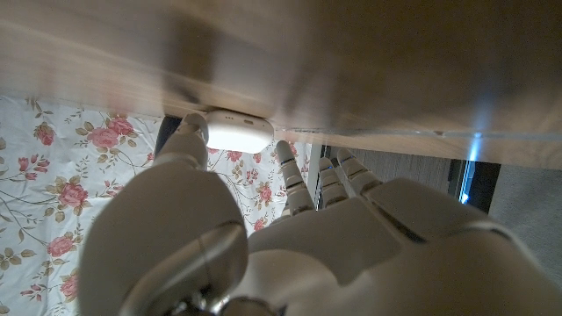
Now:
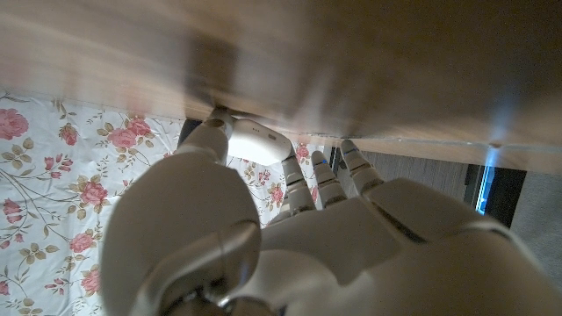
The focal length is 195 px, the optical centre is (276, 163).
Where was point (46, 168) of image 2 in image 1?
[21, 170]
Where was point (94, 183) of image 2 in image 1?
[73, 185]
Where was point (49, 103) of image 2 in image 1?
[23, 101]
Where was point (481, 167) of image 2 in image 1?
[462, 163]
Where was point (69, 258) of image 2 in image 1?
[47, 263]
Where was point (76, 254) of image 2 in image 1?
[55, 258]
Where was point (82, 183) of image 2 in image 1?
[61, 185]
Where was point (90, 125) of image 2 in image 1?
[68, 124]
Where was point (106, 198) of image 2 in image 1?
[87, 200]
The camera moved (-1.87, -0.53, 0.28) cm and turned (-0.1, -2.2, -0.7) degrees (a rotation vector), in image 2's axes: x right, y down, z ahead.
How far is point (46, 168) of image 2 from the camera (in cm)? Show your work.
In image 1: (21, 170)
Lens distortion: small
Corrected for the turn = (21, 170) rotated by (0.1, 2.2, 0.7) degrees = (40, 166)
Parallax in x = 40 − 46 = -6 px, too small to triangulate
Depth ≈ 48.1 cm
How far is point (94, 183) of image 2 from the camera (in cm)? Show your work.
In image 1: (73, 185)
Lens distortion: small
Corrected for the turn = (73, 185) rotated by (0.1, 2.2, 0.7) degrees = (88, 181)
Parallax in x = 88 − 94 = -6 px, too small to triangulate
Depth ≈ 52.7 cm
